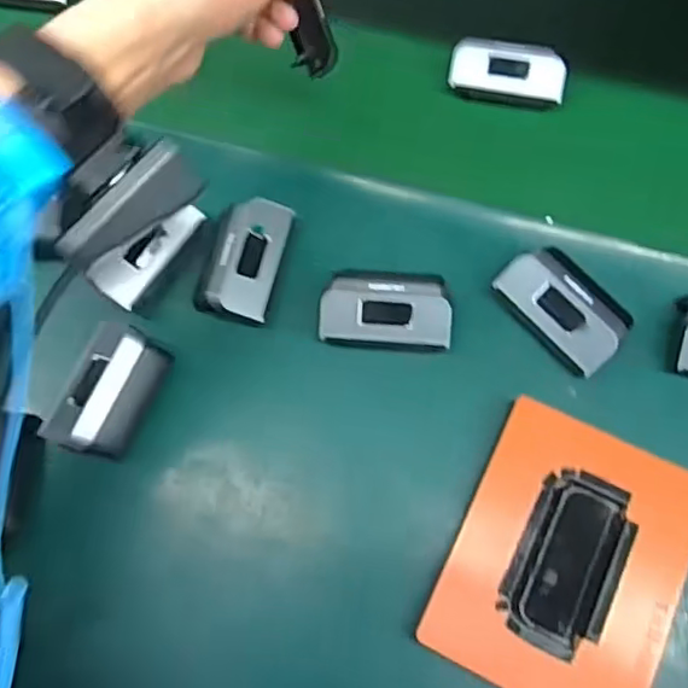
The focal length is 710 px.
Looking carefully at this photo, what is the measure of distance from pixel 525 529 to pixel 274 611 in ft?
0.46

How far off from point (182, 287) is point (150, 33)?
18.0 centimetres

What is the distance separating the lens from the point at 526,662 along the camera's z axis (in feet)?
1.18

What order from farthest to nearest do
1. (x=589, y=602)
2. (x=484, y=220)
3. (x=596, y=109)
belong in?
1. (x=596, y=109)
2. (x=484, y=220)
3. (x=589, y=602)

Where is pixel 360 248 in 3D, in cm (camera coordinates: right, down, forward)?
(1.1, -6.5, 46.2)

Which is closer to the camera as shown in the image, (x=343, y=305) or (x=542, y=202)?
(x=343, y=305)

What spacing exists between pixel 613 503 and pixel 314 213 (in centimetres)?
25.4

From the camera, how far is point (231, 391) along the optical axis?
431 millimetres

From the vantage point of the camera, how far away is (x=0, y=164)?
0.891 ft

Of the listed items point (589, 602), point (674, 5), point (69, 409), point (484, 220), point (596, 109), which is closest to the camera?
point (589, 602)

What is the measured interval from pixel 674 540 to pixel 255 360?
252mm

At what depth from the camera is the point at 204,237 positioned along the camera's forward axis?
46.0 centimetres

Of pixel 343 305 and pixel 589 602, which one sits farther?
pixel 343 305

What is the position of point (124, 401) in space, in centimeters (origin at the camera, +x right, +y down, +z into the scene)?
(-12.4, 3.0, 41.1)

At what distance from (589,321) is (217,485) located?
22.8 cm

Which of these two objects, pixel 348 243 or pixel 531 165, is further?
pixel 531 165

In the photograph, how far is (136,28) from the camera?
29.4 centimetres

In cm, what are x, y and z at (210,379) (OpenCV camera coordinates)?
(-8.0, 1.9, 43.3)

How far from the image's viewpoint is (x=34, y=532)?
41.0 cm

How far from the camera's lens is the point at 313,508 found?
40.4 cm

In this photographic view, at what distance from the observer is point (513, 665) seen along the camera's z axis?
0.36 m

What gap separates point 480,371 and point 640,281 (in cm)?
11.0

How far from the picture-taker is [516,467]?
0.38 m
